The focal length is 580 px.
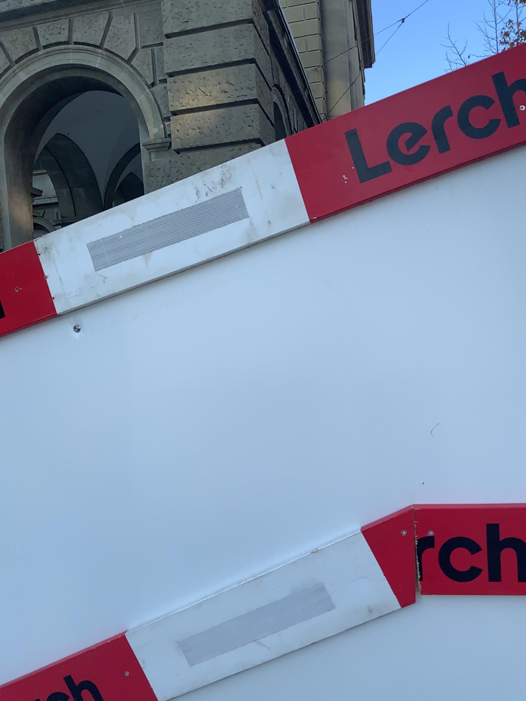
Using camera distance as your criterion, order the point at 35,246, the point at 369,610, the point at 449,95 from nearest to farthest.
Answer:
the point at 449,95 < the point at 369,610 < the point at 35,246

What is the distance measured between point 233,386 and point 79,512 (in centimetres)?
40

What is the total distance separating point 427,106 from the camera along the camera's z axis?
94 cm

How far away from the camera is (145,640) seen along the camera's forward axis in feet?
3.60

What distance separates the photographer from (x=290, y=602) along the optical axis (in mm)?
1021

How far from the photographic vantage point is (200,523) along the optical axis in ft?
3.53

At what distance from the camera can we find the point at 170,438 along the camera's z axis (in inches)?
42.6

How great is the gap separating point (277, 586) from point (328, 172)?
723 mm

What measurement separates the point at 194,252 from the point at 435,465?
56 centimetres

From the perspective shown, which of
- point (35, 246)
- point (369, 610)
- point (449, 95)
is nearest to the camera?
point (449, 95)

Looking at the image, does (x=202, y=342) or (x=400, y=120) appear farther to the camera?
(x=202, y=342)

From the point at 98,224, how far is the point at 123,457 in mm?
438

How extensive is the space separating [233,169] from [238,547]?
0.68m

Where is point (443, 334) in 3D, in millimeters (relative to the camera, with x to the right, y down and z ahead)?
(304, -15, 973)

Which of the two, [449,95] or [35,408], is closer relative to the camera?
[449,95]

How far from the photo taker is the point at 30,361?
1.13 metres

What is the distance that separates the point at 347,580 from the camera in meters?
1.00

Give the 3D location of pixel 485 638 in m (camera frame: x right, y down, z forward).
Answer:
(0.37, 0.50, 0.98)

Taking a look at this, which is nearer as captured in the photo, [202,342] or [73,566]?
[202,342]

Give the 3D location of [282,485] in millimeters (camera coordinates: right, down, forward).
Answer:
(36, 253, 1040)

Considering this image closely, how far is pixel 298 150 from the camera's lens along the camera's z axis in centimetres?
99

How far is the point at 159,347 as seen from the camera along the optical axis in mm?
1077

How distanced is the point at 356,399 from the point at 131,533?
50cm
